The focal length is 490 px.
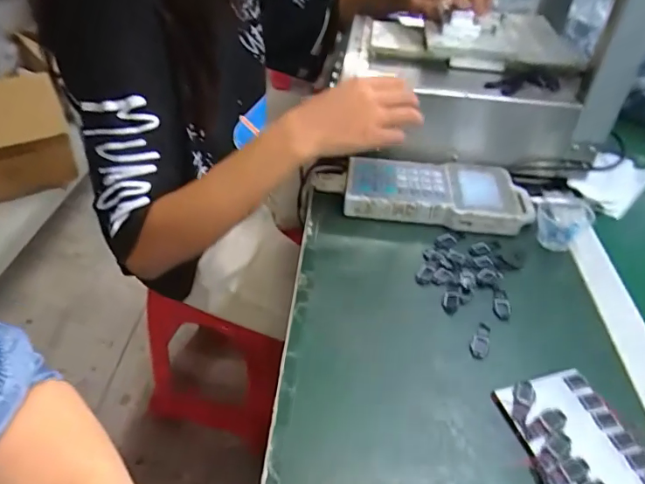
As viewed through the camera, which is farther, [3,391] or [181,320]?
[181,320]

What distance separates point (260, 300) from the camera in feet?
2.419

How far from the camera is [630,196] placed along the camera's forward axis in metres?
0.645

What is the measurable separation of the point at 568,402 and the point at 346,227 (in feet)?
0.935

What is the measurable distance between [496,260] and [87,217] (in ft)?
4.283

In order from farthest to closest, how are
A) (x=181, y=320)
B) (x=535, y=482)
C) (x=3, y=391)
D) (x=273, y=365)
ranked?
(x=273, y=365) → (x=181, y=320) → (x=535, y=482) → (x=3, y=391)

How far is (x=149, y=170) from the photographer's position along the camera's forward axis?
0.568 m

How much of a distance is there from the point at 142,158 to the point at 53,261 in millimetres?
1142

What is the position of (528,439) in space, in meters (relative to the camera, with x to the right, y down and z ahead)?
(0.156, 0.150, 0.369)

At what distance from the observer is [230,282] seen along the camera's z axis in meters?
0.734

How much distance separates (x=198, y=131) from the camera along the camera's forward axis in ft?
2.344

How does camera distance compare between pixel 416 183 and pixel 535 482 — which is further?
pixel 416 183

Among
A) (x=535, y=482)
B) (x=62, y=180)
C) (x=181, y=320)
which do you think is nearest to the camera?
(x=535, y=482)

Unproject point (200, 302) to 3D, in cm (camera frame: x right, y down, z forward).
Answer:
(-19.7, 9.8, 78.7)

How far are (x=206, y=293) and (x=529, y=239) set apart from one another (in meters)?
0.473

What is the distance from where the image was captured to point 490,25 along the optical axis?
0.685 m

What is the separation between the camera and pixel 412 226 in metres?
0.570

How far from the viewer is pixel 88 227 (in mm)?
1481

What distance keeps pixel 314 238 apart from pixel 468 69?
322 mm

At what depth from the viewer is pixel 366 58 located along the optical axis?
66.5 centimetres

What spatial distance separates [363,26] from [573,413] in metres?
0.551

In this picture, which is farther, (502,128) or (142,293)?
(142,293)

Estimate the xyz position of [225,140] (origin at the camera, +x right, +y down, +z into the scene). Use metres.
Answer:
(-0.156, -0.165, 0.790)
